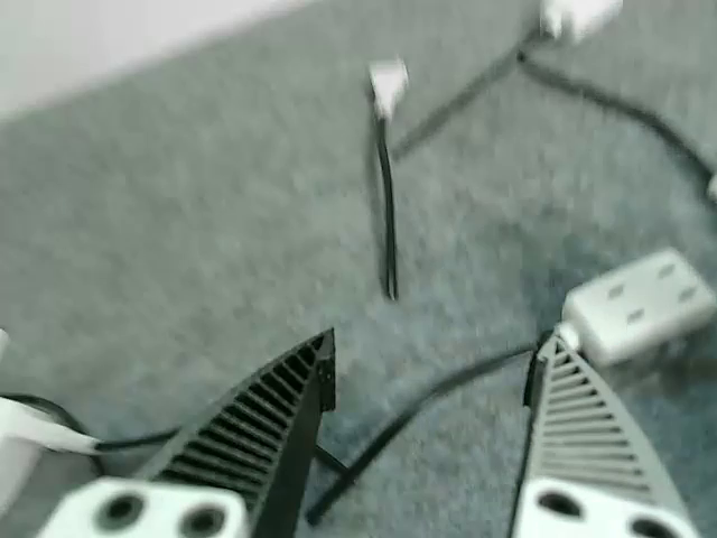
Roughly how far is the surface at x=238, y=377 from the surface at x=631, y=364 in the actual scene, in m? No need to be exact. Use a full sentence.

From the surface at x=238, y=377 to the surface at x=631, y=364 it is 0.17 metres.

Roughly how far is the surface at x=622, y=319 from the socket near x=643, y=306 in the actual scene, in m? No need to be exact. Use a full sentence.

From the surface at x=622, y=319 to the socket near x=643, y=306 it is 0.01 metres.

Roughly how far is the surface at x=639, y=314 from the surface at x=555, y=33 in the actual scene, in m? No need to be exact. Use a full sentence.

From the surface at x=639, y=314 to the surface at x=555, y=33 it is 0.21 metres.

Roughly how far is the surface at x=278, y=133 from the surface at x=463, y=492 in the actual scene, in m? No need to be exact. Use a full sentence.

From the surface at x=278, y=133 to the surface at x=463, y=492 it is 0.24 metres.

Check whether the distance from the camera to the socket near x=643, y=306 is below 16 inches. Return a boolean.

true

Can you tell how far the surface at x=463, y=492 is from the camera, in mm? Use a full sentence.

The range from the camera to the surface at x=463, y=492 is 191 millimetres.

